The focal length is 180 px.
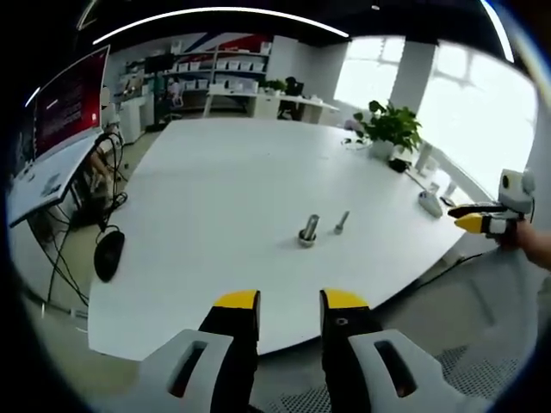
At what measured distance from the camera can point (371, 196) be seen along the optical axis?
572 mm

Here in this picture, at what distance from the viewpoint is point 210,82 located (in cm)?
381.2

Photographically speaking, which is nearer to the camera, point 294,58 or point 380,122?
point 380,122

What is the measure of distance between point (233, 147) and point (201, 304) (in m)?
0.584

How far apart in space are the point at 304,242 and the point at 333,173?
0.378 m

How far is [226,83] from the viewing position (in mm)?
4032

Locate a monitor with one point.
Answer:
(69, 99)

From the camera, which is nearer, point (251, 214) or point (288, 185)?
point (251, 214)

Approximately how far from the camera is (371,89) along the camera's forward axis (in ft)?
9.533

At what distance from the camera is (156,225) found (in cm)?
31.5

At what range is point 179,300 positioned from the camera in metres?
0.221

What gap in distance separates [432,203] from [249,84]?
339.8 cm

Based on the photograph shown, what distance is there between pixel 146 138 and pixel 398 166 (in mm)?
3829

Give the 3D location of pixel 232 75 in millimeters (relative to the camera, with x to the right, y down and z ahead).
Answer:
(-1520, -3759, 3921)

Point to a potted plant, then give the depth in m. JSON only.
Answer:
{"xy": [392, 128], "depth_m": 0.806}

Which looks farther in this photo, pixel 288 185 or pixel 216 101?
pixel 216 101

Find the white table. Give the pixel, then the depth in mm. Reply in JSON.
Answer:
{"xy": [216, 188], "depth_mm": 446}

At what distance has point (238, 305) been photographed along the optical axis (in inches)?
3.46

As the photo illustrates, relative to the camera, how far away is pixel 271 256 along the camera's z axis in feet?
1.067

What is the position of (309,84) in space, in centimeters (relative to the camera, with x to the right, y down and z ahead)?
(69.8, -379.0, 457.0)

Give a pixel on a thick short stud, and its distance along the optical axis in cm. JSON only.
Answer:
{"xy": [308, 230], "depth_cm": 33.8}

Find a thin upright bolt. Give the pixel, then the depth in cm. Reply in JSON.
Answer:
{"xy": [340, 224], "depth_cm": 39.6}
